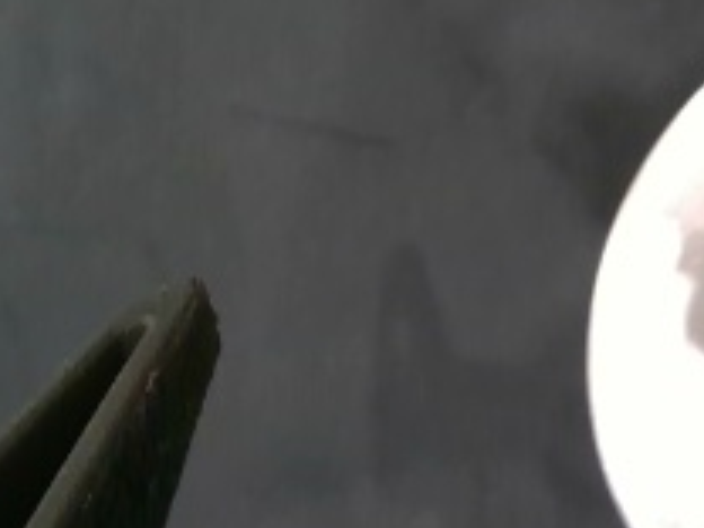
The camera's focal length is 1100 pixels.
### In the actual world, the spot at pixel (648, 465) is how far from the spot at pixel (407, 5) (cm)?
Around 9.2 centimeters

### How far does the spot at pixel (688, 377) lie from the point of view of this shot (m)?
Around 0.185 meters

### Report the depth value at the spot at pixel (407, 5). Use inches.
Around 7.9 inches

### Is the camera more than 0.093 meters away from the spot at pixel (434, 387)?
Yes

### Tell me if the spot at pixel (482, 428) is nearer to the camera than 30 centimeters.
Yes

